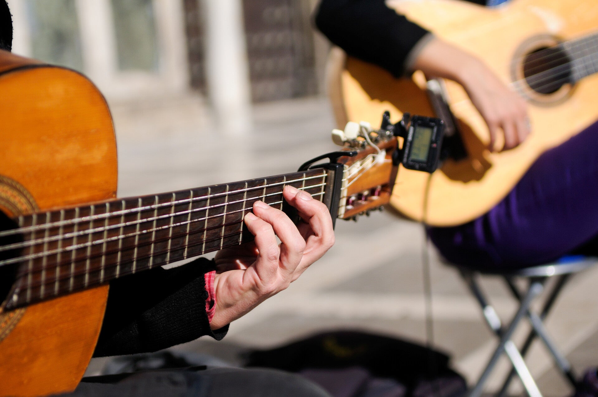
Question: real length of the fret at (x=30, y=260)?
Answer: 6.3 centimetres

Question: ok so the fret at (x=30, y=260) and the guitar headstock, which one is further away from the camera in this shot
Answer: the guitar headstock

